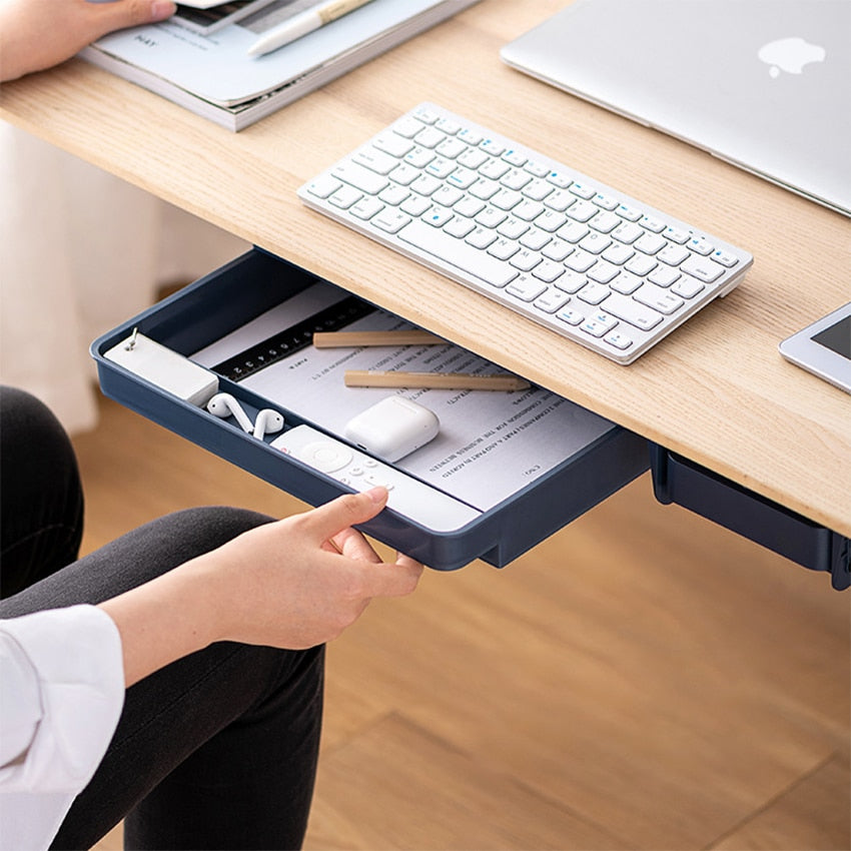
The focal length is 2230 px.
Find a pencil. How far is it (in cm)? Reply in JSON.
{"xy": [434, 379], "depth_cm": 147.1}
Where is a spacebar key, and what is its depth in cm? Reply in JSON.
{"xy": [457, 253], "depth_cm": 140.6}
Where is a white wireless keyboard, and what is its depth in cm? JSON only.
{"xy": [527, 231], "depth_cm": 142.4}
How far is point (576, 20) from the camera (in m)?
1.597
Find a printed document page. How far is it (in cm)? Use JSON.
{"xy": [469, 419], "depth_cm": 145.4}
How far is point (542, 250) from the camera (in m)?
1.409
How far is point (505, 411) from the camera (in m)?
1.459
